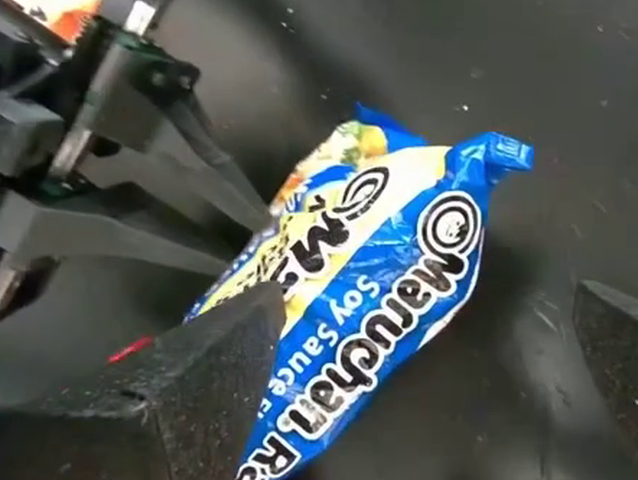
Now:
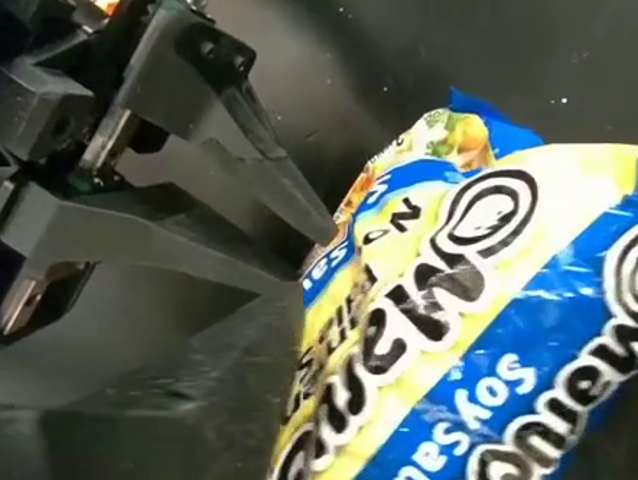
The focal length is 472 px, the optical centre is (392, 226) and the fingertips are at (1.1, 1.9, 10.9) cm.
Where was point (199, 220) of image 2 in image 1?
[156, 217]
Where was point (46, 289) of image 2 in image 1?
[24, 278]
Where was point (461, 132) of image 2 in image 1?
[366, 141]
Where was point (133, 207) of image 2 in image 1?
[98, 208]
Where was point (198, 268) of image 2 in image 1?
[154, 255]
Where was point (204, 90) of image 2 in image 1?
[153, 111]
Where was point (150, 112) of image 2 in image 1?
[109, 132]
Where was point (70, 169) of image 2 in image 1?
[42, 177]
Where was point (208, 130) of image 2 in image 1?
[160, 145]
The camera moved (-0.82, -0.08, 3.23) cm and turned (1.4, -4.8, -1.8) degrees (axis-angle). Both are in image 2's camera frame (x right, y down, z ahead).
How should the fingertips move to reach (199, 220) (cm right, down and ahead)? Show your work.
Match in image 1: (156, 217)
Lens distortion: small, but the shift is too small to rely on once the turn is undone
Estimated depth ≈ 15.5 cm
Right of the camera = (x - centre x) * depth / focal length = (199 - 392) * 15.5 / 472 = -6.3 cm
Down from the camera = (y - centre y) * depth / focal length = (220 - 226) * 15.5 / 472 = -0.2 cm
From the fingertips = (right, down, depth) - fingertips = (-6.3, -0.2, 15.5) - (1.1, 1.9, 10.9) = (-7.4, -2.1, 4.6) cm
Would the fingertips close on that exact spot? no
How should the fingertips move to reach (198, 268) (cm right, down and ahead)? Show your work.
Match in image 1: (154, 255)
Lens distortion: small, but the shift is too small to rely on once the turn is undone
Estimated depth ≈ 14.5 cm
Right of the camera = (x - centre x) * depth / focal length = (198 - 392) * 14.5 / 472 = -6.0 cm
Down from the camera = (y - centre y) * depth / focal length = (268 - 226) * 14.5 / 472 = 1.3 cm
From the fingertips = (right, down, depth) - fingertips = (-6.0, 1.3, 14.5) - (1.1, 1.9, 10.9) = (-7.1, -0.6, 3.6) cm
Would the fingertips close on that exact spot? no
